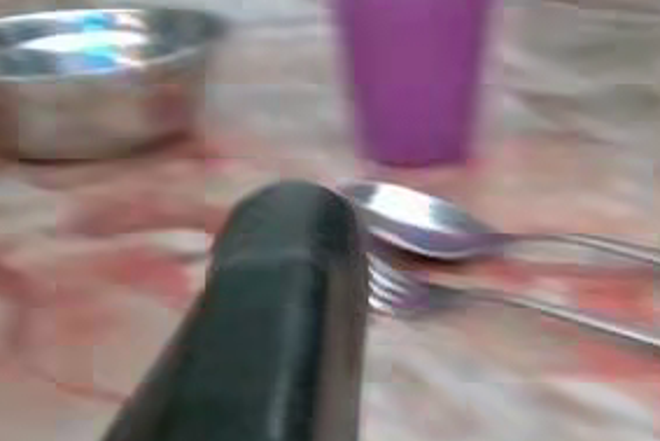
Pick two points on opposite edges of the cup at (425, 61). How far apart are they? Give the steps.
Real size ≈ 6.1 cm
Endpoints: (343, 61), (483, 61)
Size in the image = 483 - 343 = 140 px
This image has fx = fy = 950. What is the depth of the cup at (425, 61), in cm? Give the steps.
Distance = focal length · real size / size in the image = 950 · 6.1 / 140 = 41.4 cm
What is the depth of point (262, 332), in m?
0.067
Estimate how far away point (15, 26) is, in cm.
47.4
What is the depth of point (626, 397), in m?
0.244
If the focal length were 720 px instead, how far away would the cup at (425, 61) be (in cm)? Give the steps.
Distance = focal length · real size / size in the image = 720 · 6.1 / 140 = 31.4 cm
